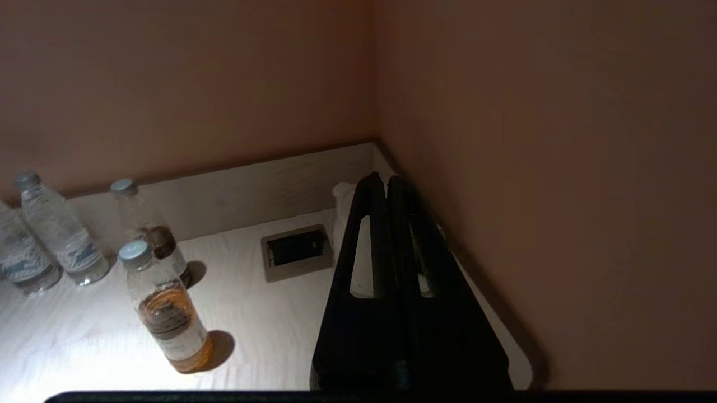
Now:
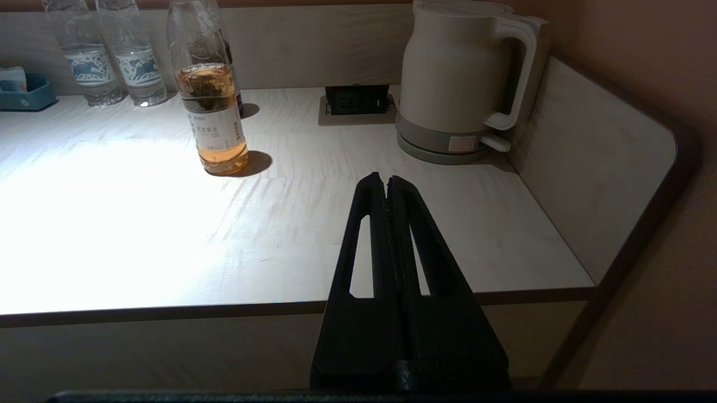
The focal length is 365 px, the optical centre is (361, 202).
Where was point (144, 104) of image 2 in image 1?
[86, 281]
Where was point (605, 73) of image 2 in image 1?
[485, 275]
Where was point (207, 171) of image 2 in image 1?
[178, 371]
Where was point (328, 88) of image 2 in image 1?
[268, 240]
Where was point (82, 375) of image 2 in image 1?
out of view
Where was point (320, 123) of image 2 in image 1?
[267, 279]
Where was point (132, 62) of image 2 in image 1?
[70, 254]
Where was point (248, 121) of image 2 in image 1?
[200, 287]
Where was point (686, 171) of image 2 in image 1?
[542, 378]
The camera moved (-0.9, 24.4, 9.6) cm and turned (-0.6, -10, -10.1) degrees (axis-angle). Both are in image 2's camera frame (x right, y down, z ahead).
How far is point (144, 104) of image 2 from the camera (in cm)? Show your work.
Match in image 1: (86, 281)
Lens distortion: small
With the camera's turn undone = (86, 281) rotated by (0.6, 10, 10.1) degrees = (167, 230)
Disparity in y = 230 - 104 = 126 px
Pixels from centre = 230 - 202 = 28 px
Depth = (focal length × move down - pixels from centre × move ahead) / disparity = (365 × 24.4 - 28 × 9.6) / 126 = (8906 - 268.8) / 126 = 8637.2 / 126 = 68.5 cm
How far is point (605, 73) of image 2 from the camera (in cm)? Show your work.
Match in image 1: (485, 275)
Lens distortion: small
With the camera's turn undone = (485, 275) rotated by (0.6, 10, 10.1) degrees = (544, 304)
Disparity in y = 304 - 73 = 231 px
Pixels from centre = 304 - 202 = 102 px
Depth = (focal length × move down - pixels from centre × move ahead) / disparity = (365 × 24.4 - 102 × 9.6) / 231 = (8906 - 979.2) / 231 = 7926.8 / 231 = 34.3 cm
